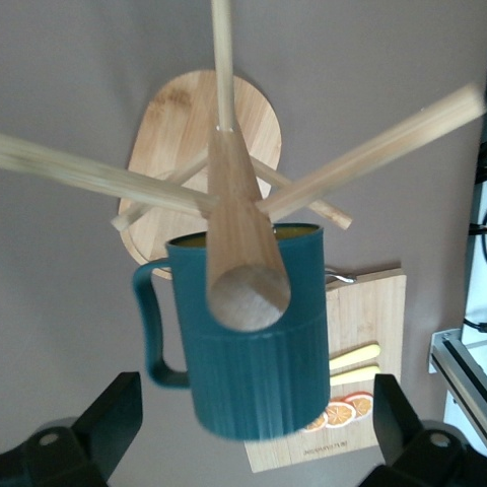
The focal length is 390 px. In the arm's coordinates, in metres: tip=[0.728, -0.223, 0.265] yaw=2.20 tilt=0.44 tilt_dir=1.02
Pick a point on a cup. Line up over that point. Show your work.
Cup: at (257, 383)
Spot straight below the gripper: (257, 394)
Offset right in the picture: about 0.000 m
Offset up in the picture: about 0.005 m
Picture right, in the arm's axes = (cos(yaw), sin(yaw)) = (cos(2.20), sin(2.20)) = (-0.589, 0.808)
Picture up, in the arm's axes = (-sin(yaw), cos(yaw)) = (-0.808, -0.589)
Move = offset right * picture right + offset up * picture up = 0.000 * (-0.589, 0.808) + 0.005 * (-0.808, -0.589) = (-0.004, -0.003) m
New position = tip + move = (0.728, -0.223) + (-0.004, -0.003) = (0.724, -0.226) m
Length of the move = sqrt((-0.004)^2 + (-0.003)^2) = 0.005 m
Lined up to begin with (within 0.02 m)? 0.005 < 0.02, so yes
